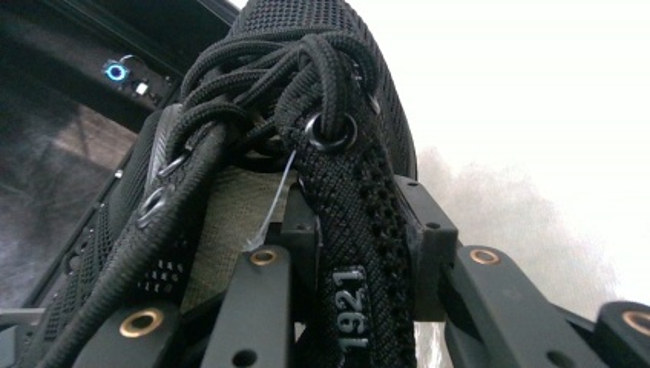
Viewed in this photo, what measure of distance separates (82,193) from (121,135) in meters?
0.255

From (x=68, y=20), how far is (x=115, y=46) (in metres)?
0.160

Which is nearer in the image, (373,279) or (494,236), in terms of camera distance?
(373,279)

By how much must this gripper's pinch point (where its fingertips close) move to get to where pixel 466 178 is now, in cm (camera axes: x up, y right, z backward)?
(1.6, 16.5, -29.2)

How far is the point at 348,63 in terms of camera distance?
0.282ft

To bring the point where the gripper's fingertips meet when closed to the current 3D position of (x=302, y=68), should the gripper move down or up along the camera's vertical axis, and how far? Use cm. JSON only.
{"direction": "up", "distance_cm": 3.8}

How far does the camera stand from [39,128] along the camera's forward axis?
1.070m

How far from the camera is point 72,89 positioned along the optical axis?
115.8 centimetres

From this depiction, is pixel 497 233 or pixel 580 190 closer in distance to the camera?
pixel 580 190

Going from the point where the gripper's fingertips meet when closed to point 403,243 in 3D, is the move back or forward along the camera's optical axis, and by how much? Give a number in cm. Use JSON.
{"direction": "back", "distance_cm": 3.1}

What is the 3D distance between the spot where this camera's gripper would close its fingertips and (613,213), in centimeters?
27.7

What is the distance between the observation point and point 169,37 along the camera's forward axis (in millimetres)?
1312

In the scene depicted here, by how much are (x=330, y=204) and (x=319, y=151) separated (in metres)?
0.013

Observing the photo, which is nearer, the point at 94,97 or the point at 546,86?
the point at 546,86

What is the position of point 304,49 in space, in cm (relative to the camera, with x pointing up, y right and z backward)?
(3.5, -0.5, -8.6)

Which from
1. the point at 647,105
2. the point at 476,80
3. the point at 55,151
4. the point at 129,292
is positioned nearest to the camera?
the point at 129,292

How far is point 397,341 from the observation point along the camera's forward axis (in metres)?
0.076

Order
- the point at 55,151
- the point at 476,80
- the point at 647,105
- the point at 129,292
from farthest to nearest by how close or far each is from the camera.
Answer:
the point at 55,151
the point at 476,80
the point at 647,105
the point at 129,292

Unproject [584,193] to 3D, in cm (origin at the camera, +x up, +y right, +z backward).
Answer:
(-0.8, 23.2, -29.3)

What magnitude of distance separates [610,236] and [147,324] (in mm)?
331

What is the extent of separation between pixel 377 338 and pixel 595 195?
307mm

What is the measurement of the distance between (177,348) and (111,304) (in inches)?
0.68

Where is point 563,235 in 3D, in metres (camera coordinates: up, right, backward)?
(-0.045, 0.212, -0.292)

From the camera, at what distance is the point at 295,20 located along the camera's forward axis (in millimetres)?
107

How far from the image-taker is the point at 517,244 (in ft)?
1.050

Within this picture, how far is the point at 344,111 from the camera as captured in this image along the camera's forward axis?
3.16 inches

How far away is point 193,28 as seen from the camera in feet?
4.236
